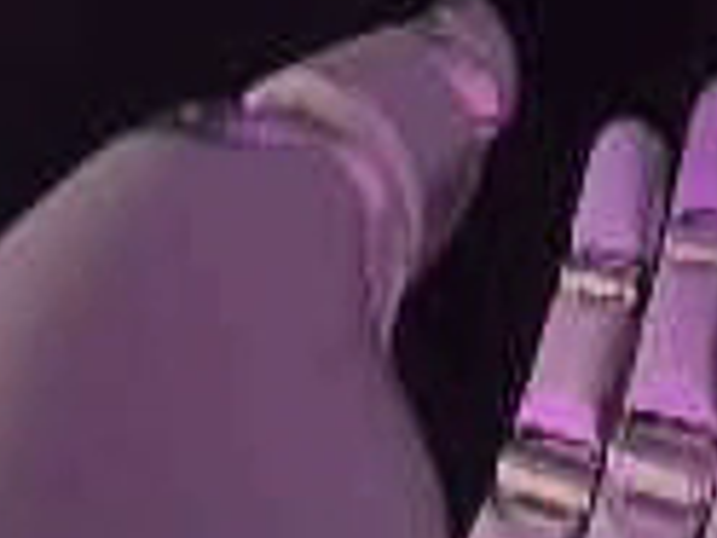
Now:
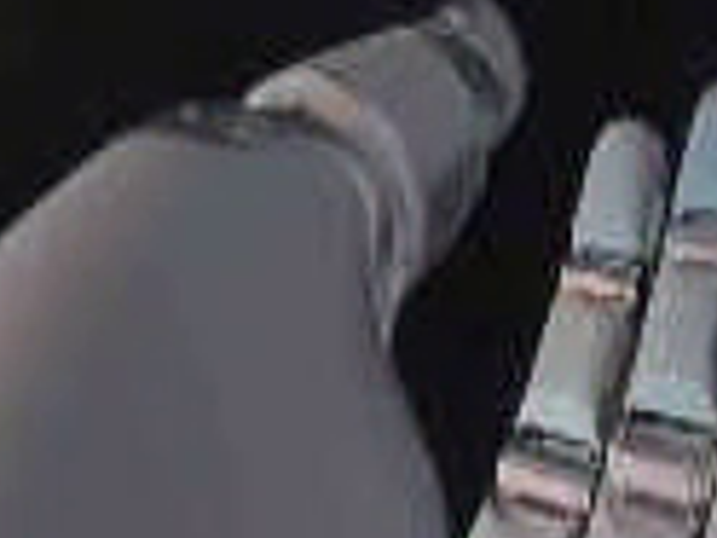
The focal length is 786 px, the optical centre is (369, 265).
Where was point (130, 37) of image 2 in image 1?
[124, 10]
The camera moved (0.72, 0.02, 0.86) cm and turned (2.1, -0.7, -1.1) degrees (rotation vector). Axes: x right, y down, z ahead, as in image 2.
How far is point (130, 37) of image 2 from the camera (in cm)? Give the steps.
Match in image 1: (124, 10)
Lens distortion: too large to triangulate
Estimated depth ≈ 84.4 cm
